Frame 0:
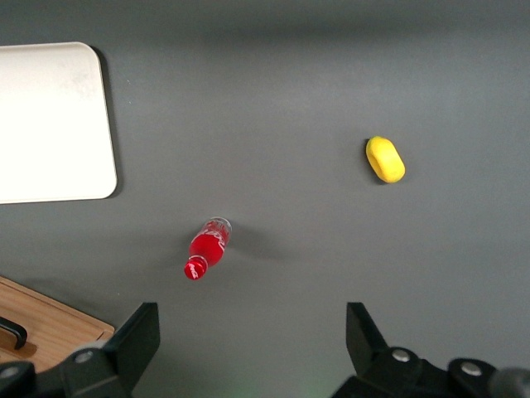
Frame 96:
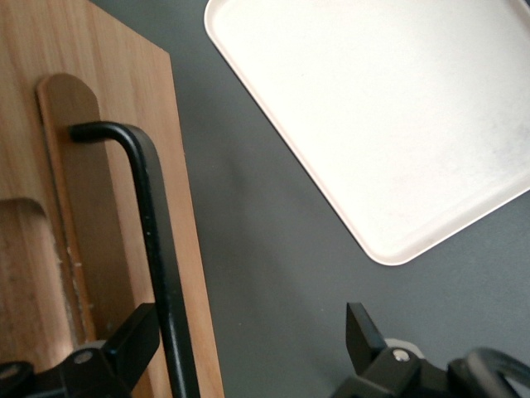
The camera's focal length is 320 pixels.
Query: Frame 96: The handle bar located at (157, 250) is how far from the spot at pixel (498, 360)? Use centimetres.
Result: 12.6 centimetres or so.
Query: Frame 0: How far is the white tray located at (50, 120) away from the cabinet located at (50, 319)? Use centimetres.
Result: My estimate is 36.4 centimetres.
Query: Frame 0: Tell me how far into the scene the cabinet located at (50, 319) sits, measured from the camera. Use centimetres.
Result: Its depth is about 58.6 centimetres.
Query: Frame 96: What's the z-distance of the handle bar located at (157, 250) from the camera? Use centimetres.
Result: Depth: 13.5 centimetres.
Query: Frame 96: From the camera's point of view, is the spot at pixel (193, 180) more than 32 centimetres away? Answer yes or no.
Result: Yes
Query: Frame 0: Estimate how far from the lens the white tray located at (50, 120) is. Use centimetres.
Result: 56.6 centimetres, roughly.
